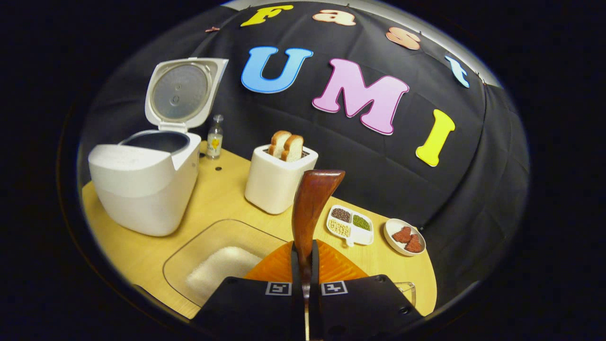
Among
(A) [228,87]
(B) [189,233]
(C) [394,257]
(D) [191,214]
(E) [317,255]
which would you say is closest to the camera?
(E) [317,255]

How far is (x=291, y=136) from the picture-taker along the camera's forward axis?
14.76 inches

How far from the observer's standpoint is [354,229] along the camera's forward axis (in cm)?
40.2

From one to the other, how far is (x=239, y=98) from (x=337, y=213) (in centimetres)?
70.7

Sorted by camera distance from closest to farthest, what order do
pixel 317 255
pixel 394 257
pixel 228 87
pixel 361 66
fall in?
pixel 317 255, pixel 394 257, pixel 361 66, pixel 228 87

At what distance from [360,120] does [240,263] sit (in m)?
0.67

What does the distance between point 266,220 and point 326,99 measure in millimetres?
564

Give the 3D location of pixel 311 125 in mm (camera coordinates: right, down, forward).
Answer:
(35, -236, 621)

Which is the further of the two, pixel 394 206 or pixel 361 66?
pixel 394 206

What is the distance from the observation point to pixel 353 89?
522mm

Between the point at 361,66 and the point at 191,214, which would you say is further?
the point at 361,66

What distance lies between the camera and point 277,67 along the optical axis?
20.45 inches

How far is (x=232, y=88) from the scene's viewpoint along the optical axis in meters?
0.56

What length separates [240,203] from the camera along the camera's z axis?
38.6cm

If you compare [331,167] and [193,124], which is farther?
[331,167]

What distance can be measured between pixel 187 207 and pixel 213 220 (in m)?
0.09

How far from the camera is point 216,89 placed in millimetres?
298

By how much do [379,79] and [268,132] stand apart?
586mm

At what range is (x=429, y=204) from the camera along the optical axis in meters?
0.62

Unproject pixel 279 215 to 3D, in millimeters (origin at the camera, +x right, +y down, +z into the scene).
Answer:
(-65, 128, 394)

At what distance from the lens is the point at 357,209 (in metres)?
0.54

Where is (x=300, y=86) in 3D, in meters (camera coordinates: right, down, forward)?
(-0.012, -0.430, 0.560)

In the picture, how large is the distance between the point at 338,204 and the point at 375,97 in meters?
0.53
